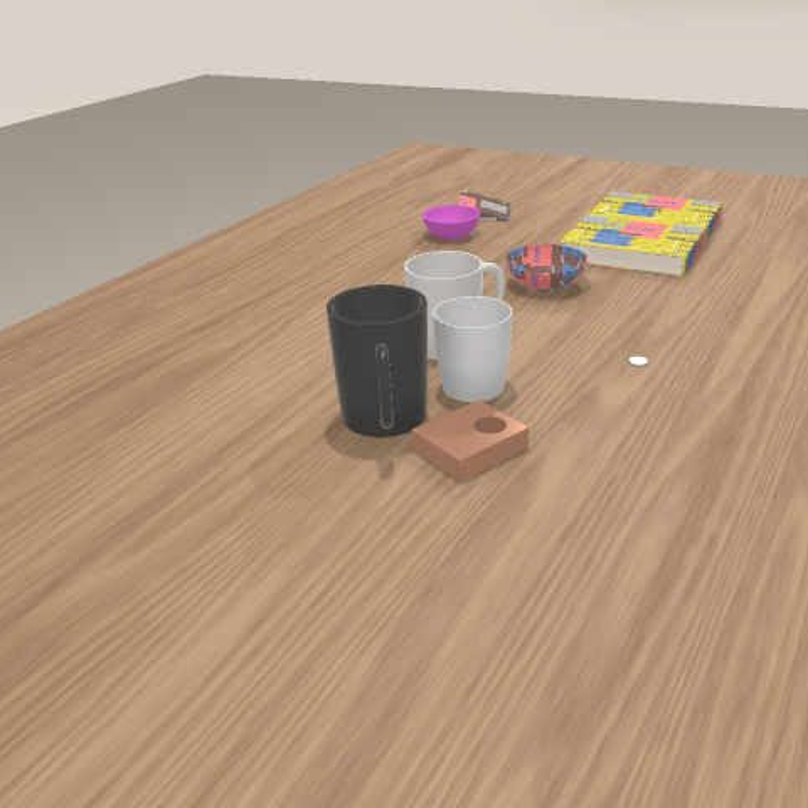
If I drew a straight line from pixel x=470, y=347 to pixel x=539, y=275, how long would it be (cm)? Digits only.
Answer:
25.9
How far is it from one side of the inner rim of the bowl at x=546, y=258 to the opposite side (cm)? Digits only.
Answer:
9.6
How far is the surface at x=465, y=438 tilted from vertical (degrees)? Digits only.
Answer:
89
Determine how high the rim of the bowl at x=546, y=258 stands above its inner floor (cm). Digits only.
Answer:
2.7
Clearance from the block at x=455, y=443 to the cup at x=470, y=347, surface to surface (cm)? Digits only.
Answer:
2.7
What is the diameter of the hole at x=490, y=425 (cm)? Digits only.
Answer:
2.8
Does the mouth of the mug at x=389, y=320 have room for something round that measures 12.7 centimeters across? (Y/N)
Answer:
N
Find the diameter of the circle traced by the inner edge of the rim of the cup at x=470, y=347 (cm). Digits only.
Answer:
7.0
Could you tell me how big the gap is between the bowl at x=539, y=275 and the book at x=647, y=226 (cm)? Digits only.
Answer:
3.4
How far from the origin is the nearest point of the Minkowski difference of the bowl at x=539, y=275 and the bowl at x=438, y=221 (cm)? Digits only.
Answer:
12.9
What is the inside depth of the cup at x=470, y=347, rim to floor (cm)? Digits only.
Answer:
7.6
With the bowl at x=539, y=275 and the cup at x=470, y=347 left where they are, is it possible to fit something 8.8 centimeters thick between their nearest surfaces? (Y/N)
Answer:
Y
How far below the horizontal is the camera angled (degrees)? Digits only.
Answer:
30
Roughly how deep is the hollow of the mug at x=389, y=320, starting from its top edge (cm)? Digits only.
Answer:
10.8
